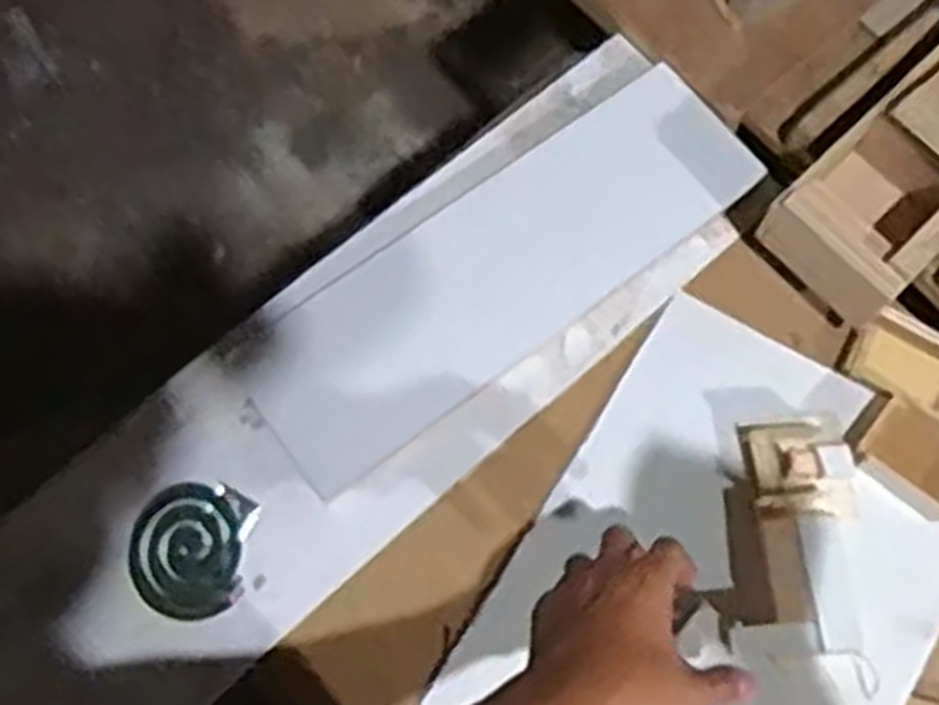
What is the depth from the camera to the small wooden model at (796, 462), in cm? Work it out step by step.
Edge pixels: (741, 468), (855, 468)
True size parallel to the image plane ≈ 7.9 cm
Size in the image = 855 - 741 = 114 px
Focal length ≈ 1100 px
Depth = focal length · true size / size in the image = 1100 · 7.9 / 114 = 76.2 cm
